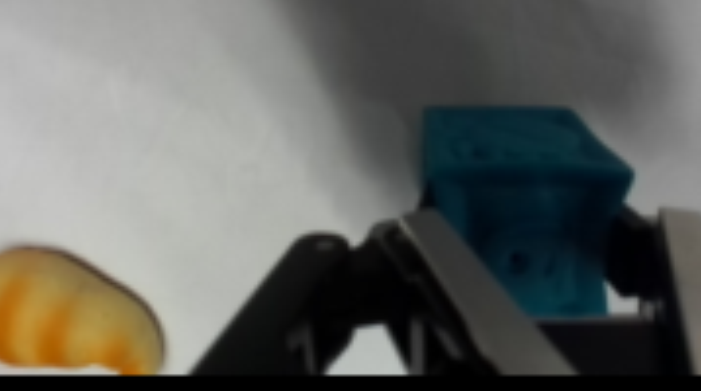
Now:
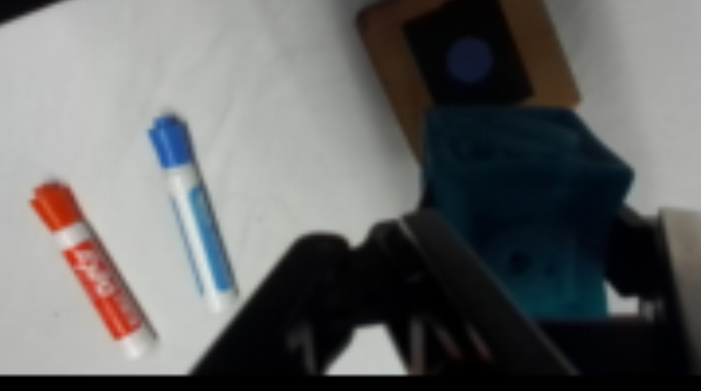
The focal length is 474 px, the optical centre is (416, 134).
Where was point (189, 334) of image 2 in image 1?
out of view
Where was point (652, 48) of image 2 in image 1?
out of view
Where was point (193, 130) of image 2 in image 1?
out of view
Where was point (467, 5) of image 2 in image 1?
out of view
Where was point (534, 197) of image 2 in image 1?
moved
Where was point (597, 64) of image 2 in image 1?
out of view
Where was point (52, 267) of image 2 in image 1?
out of view
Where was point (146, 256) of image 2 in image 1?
out of view
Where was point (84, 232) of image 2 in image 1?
out of view
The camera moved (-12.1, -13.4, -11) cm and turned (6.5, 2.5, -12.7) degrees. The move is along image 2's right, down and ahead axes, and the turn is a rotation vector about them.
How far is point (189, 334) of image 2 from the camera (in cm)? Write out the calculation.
Match in image 1: out of view, so can't triangulate
Depth by eye ≈ 31.3 cm
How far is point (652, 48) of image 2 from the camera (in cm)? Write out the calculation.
Match in image 1: out of view, so can't triangulate
Depth by eye ≈ 26.5 cm
